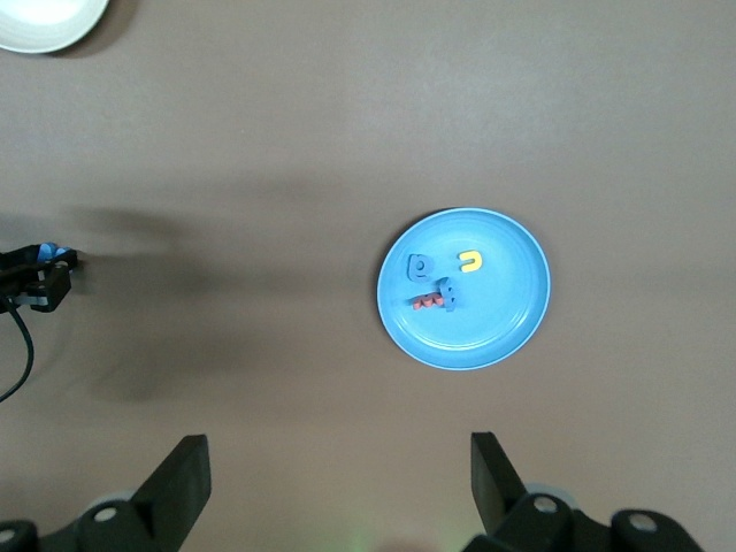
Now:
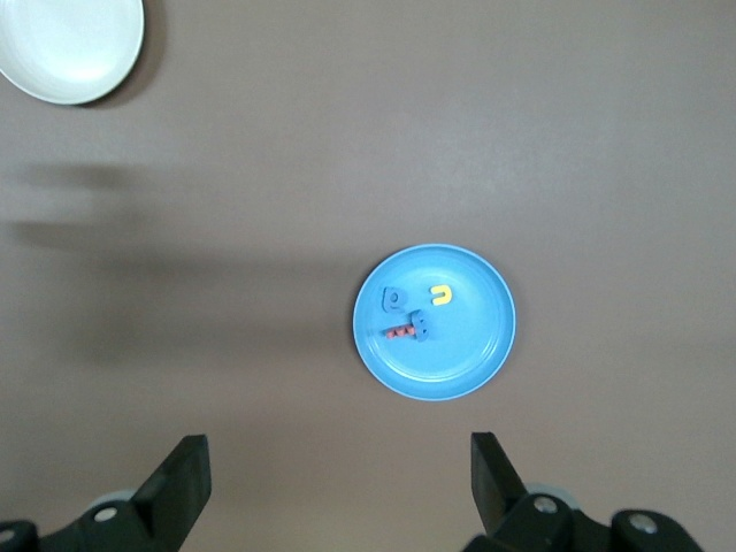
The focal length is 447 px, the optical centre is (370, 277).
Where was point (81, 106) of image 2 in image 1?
[50, 55]
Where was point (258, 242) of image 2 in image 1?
[268, 209]
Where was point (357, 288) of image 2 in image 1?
[380, 257]
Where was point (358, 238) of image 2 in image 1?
[379, 202]
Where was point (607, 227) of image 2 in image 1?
[652, 182]
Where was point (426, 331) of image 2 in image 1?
[454, 300]
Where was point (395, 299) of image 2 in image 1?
[420, 267]
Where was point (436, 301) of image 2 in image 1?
[465, 268]
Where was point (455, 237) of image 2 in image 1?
[486, 198]
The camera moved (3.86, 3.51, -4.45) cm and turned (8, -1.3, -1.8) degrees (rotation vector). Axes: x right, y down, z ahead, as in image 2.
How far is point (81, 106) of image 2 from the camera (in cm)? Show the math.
Match in image 1: (50, 55)
Lens distortion: small
Without the rotation = (50, 55) rotated by (-8, 1.3, 1.8) degrees = (88, 122)
Shift in y = 122 - 106 = 16 px
Pixels from centre = 122 - 277 = -155 px
Depth = (focal length * move down - pixels from centre * move ahead) / shift = (447 * 3.51 - (-155) * (-4.45)) / 16 = (1568.97 - 689.75) / 16 = 879.22 / 16 = 55.0 cm
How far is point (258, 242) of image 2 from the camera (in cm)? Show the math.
Match in image 1: (268, 209)
Lens distortion: small
Without the rotation = (268, 209) rotated by (-8, 1.3, 1.8) degrees = (281, 269)
Shift in y = 269 - 242 = 27 px
Pixels from centre = 269 - 277 = -8 px
Depth = (focal length * move down - pixels from centre * move ahead) / shift = (447 * 3.51 - (-8) * (-4.45)) / 27 = (1568.97 - 35.6) / 27 = 1533.37 / 27 = 56.8 cm
